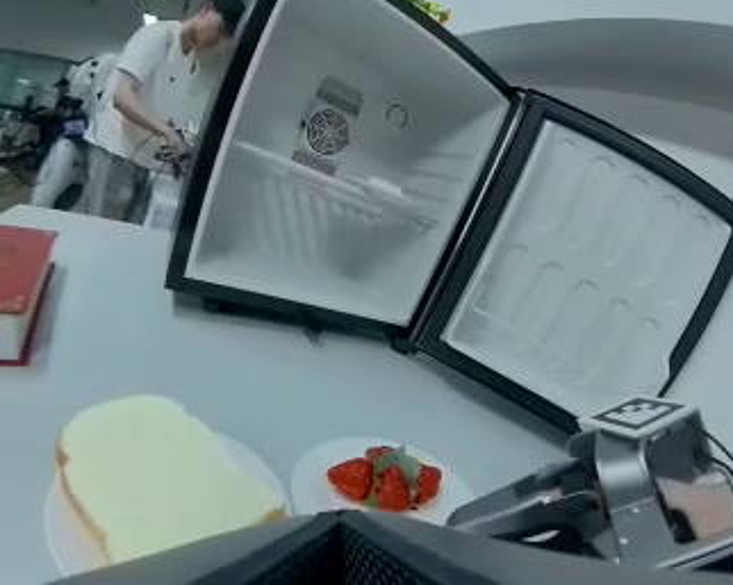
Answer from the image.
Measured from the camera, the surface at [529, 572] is 6.0cm away.
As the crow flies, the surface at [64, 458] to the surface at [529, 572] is 22.2cm.
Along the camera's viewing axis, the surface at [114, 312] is 35.8cm out.
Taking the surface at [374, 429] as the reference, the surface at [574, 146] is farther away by 12.4cm.
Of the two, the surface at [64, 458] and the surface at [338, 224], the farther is the surface at [338, 224].
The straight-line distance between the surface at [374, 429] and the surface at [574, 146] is 50.8cm.
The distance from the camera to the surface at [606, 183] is 47.8cm.
